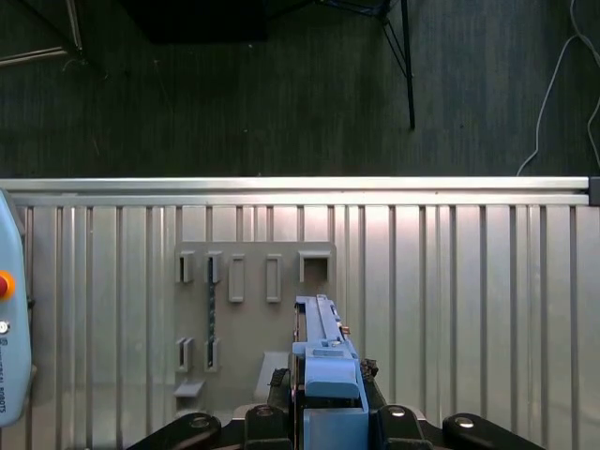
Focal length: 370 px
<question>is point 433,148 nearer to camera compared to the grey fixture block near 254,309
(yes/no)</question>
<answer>No</answer>
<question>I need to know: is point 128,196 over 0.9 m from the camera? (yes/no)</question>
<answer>No</answer>
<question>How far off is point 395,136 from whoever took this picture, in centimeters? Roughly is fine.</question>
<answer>130 cm</answer>
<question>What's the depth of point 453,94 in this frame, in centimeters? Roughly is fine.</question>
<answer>131 cm</answer>
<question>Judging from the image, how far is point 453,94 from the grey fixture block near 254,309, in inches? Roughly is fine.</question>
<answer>47 in</answer>
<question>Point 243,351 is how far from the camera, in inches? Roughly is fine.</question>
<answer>19 in</answer>
